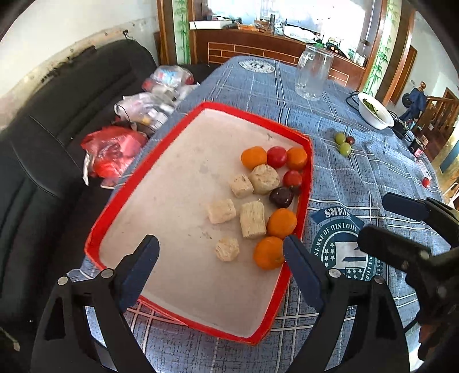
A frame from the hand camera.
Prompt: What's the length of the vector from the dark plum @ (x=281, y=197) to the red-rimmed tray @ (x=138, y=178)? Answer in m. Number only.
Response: 0.179

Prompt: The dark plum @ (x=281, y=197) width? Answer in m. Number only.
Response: 0.029

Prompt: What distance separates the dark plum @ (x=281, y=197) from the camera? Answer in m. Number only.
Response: 0.205

